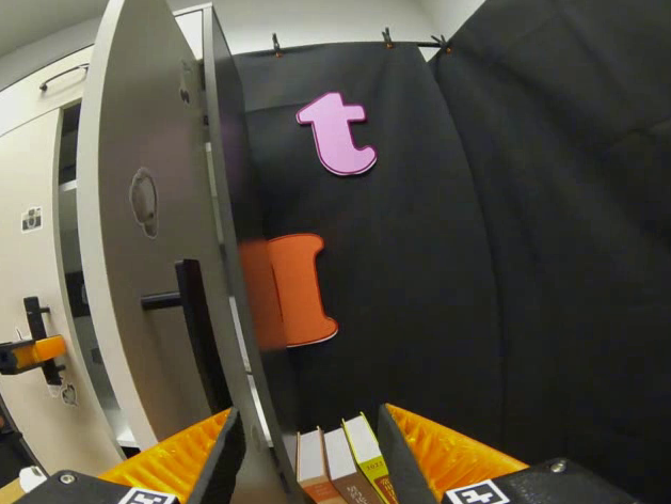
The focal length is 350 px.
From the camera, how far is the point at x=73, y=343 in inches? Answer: 14.7
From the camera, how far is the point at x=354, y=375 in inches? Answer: 33.3
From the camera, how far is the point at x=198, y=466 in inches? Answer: 3.5
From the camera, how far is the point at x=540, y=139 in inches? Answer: 28.0
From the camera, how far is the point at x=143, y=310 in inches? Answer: 6.8
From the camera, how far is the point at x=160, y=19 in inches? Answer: 9.8
